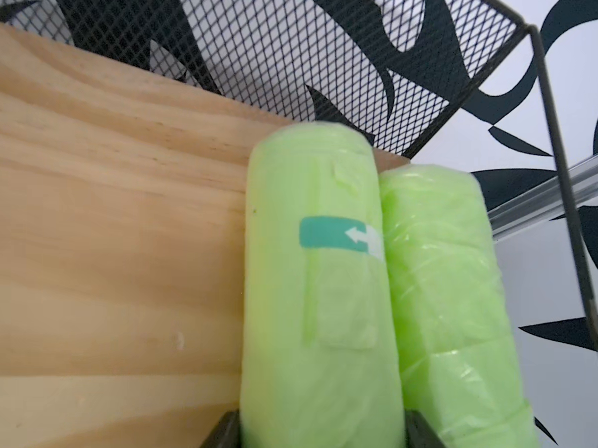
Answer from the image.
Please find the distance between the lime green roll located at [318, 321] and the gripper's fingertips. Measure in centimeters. Roughly 3 centimeters.
